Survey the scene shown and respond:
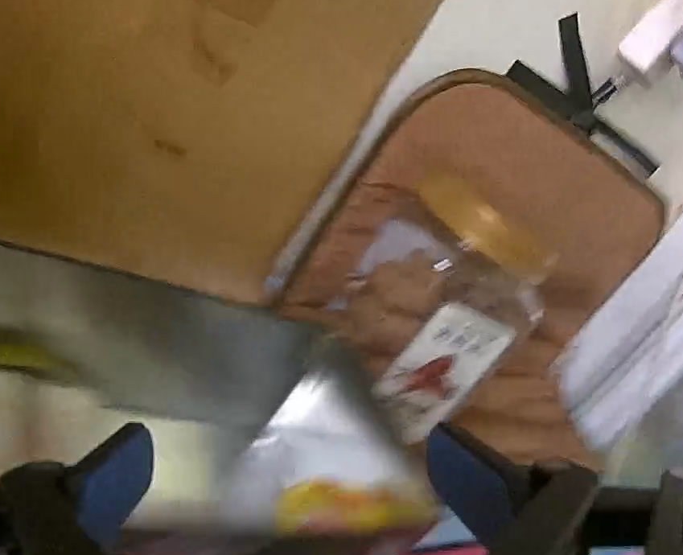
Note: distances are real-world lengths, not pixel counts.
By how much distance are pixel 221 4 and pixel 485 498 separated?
0.264m

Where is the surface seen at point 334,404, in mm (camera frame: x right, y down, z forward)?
(-3, 63, 293)

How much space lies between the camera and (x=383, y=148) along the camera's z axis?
36.8cm

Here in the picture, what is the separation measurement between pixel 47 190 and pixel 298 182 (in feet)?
0.506

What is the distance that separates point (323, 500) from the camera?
0.674 ft

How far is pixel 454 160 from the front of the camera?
15.29 inches

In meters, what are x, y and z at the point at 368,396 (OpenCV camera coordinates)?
(0.013, 0.057, 0.282)

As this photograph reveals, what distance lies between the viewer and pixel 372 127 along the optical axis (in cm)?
36.5

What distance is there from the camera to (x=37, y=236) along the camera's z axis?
319 mm

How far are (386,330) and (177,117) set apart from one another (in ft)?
0.548

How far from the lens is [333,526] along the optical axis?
19.4 cm

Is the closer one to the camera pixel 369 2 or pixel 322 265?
pixel 369 2

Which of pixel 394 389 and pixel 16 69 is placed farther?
pixel 394 389

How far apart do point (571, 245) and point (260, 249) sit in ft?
0.916

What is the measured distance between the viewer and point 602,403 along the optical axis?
615 millimetres

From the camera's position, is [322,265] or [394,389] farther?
[322,265]

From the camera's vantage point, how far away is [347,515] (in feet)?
0.663
